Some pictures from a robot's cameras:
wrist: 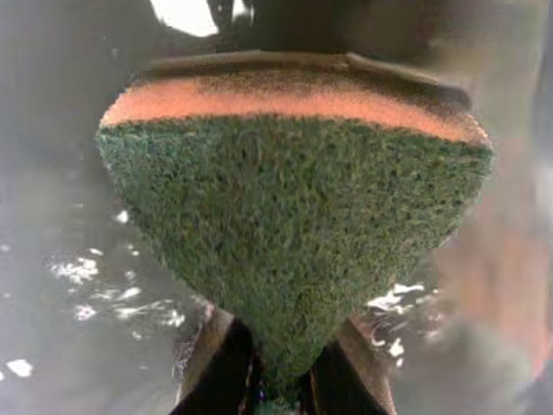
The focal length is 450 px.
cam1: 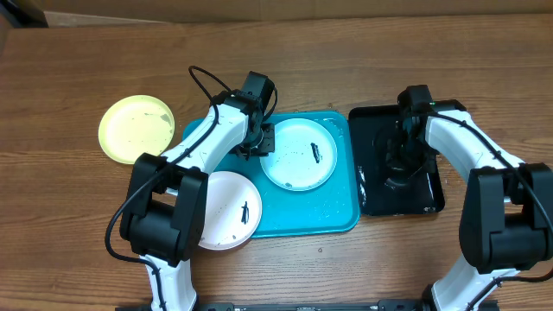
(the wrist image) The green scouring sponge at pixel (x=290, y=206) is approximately 5.1 cm in width.
